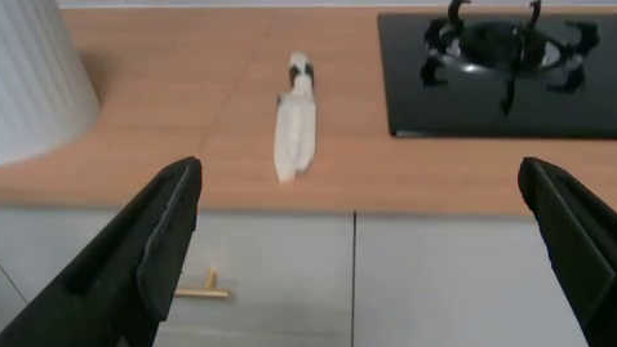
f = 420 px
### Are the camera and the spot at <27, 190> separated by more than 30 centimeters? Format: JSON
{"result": true}

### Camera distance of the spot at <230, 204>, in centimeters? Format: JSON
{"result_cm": 38.5}

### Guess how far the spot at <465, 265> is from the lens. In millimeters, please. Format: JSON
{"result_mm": 427}

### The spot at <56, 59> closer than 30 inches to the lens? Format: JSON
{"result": true}

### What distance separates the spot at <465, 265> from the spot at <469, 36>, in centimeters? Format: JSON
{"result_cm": 33.6}

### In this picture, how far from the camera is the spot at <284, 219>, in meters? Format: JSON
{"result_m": 0.422}

